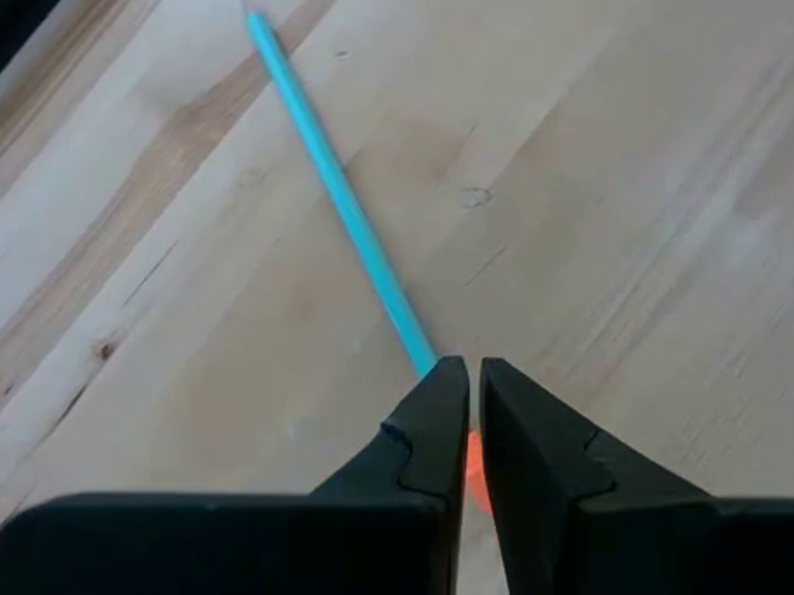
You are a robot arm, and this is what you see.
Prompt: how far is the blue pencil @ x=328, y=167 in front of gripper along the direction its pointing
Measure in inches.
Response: Around 3.6 inches forward.

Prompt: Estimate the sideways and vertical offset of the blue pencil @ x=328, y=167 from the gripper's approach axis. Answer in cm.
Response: You'd move 4.4 centimetres left and 2.9 centimetres up.

